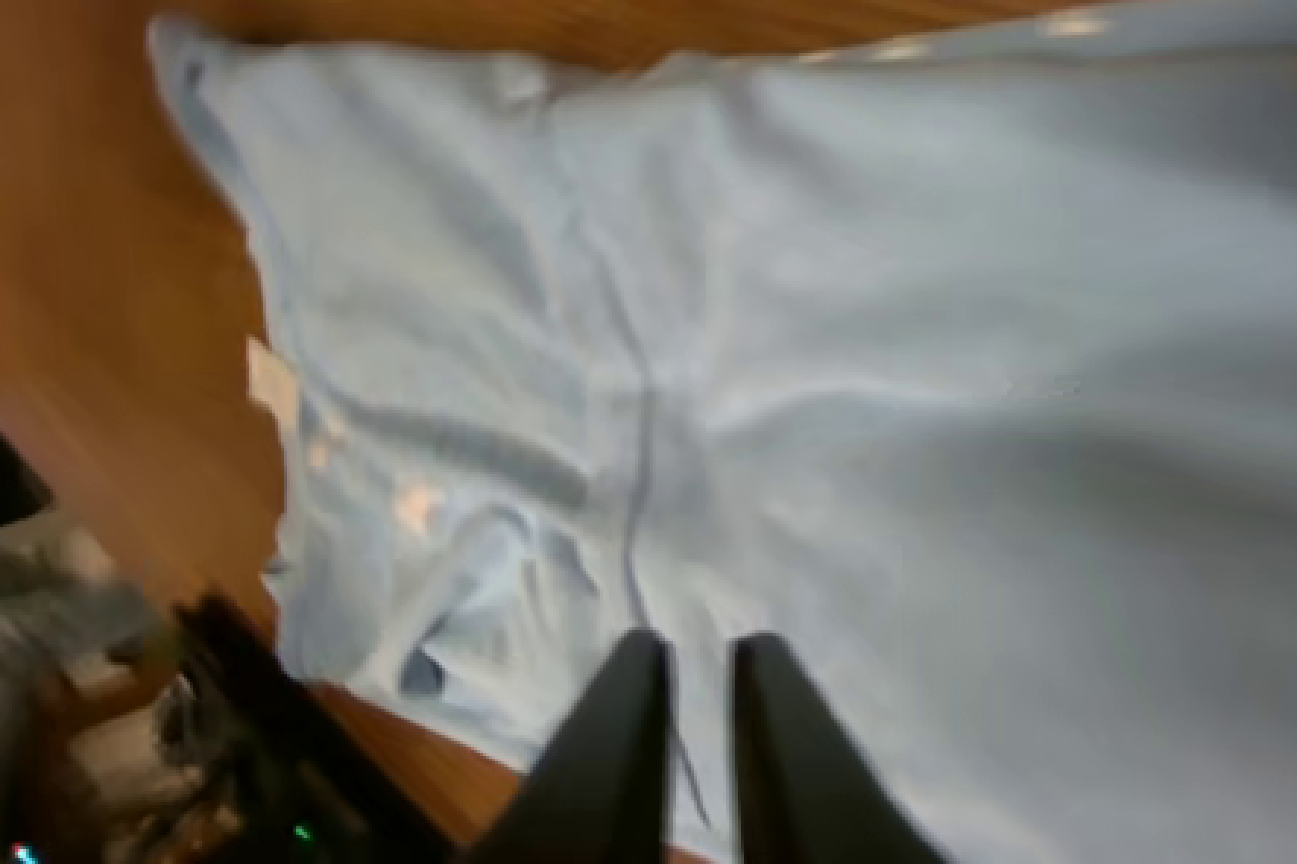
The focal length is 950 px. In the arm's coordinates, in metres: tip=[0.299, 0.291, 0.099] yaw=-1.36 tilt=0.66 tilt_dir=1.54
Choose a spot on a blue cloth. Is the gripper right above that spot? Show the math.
Blue cloth: pixel (1040, 355)
Spot straight below the gripper: (1048, 394)
Gap right in the picture ≈ -0.002 m
Gap up in the picture ≈ 0.008 m
Picture right, in the arm's axes = (cos(yaw), sin(yaw)) = (cos(-1.36), sin(-1.36)) = (0.209, -0.978)
Picture up, in the arm's axes = (-sin(yaw), cos(yaw)) = (0.978, 0.209)
Move = gap right × picture right + gap up × picture up = -0.002 × (0.209, -0.978) + 0.008 × (0.978, 0.209) = (0.007, 0.004) m
Goal = tip + move = (0.299, 0.291) + (0.007, 0.004) = (0.306, 0.295) m
Length of the move = √(0.007² + 0.004²) = 0.008 m
Lined up (within 0.02 m)? 0.008 < 0.02, so yes
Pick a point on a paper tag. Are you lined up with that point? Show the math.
Paper tag: pixel (273, 379)
Spot straight below the gripper: (1048, 394)
Gap right in the picture ≈ -0.297 m
Gap up in the picture ≈ -0.062 m
Picture right, in the arm's axes = (cos(yaw), sin(yaw)) = (cos(-1.36), sin(-1.36)) = (0.209, -0.978)
Picture up, in the arm's axes = (-sin(yaw), cos(yaw)) = (0.978, 0.209)
Move = gap right × picture right + gap up × picture up = -0.297 × (0.209, -0.978) + (-0.062) × (0.978, 0.209) = (-0.123, 0.278) m
Goal = tip + move = (0.299, 0.291) + (-0.123, 0.278) = (0.176, 0.569) m
Length of the move = √((-0.123)² + 0.278²) = 0.304 m
Lined up (within 0.02 m)? 0.304 ≥ 0.02, so no
